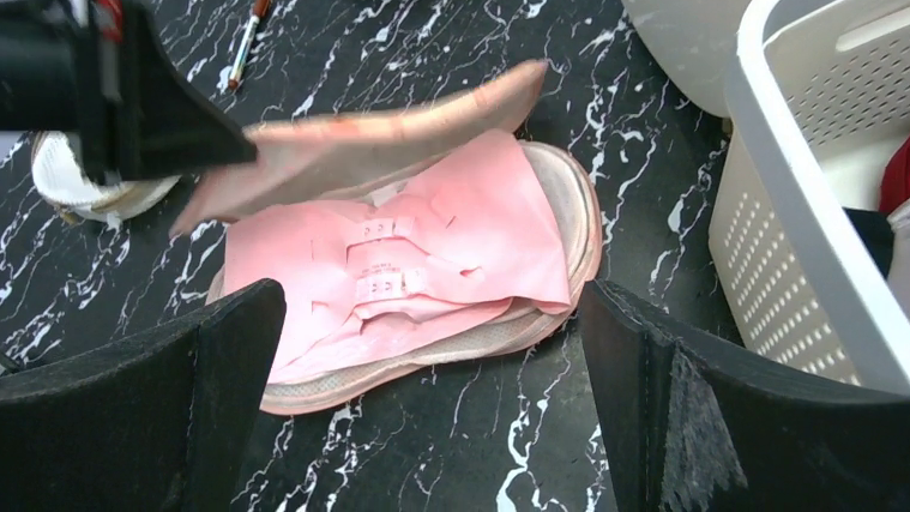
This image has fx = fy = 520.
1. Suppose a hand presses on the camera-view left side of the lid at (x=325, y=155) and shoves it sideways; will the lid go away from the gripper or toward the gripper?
Toward the gripper
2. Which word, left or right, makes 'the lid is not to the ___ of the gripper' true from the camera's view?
Right
